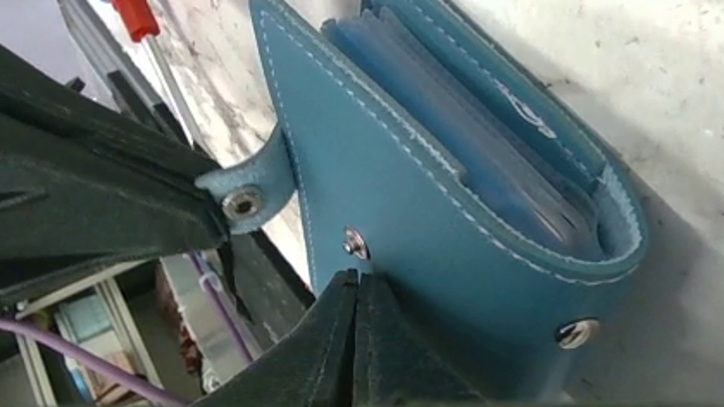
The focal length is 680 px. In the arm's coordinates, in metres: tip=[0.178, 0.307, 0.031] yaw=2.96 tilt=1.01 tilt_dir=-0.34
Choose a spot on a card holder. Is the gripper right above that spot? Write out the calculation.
Card holder: at (380, 97)
Spot straight below the gripper: (430, 252)
Offset right in the image ≈ 0.008 m, after correcting for the viewing angle (in raw pixels, the point is left of the landing spot)
Offset up in the image ≈ 0.054 m
Image right, in the arm's axes = (cos(yaw), sin(yaw)) = (cos(2.96), sin(2.96)) = (-0.984, 0.181)
Image up, in the arm's axes = (-sin(yaw), cos(yaw)) = (-0.181, -0.984)
Move = offset right × image right + offset up × image up = 0.008 × (-0.984, 0.181) + 0.054 × (-0.181, -0.984) = (-0.018, -0.052) m
Goal = tip + move = (0.178, 0.307) + (-0.018, -0.052) = (0.160, 0.255) m
Length of the move = √((-0.018)² + (-0.052)²) = 0.055 m
Lined up (within 0.02 m)? 0.055 ≥ 0.02, so no
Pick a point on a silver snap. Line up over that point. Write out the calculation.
Silver snap: at (573, 335)
Spot straight below the gripper: (430, 252)
Offset right in the image ≈ 0.051 m
Offset up in the image ≈ 0.037 m, after correcting for the viewing angle (in raw pixels, the point is below the landing spot)
Image right, in the arm's axes = (cos(yaw), sin(yaw)) = (cos(2.96), sin(2.96)) = (-0.984, 0.181)
Image up, in the arm's axes = (-sin(yaw), cos(yaw)) = (-0.181, -0.984)
Move = offset right × image right + offset up × image up = 0.051 × (-0.984, 0.181) + 0.037 × (-0.181, -0.984) = (-0.057, -0.027) m
Goal = tip + move = (0.178, 0.307) + (-0.057, -0.027) = (0.121, 0.280) m
Length of the move = √((-0.057)² + (-0.027)²) = 0.063 m
Already lined up (within 0.02 m)? 0.063 ≥ 0.02, so no
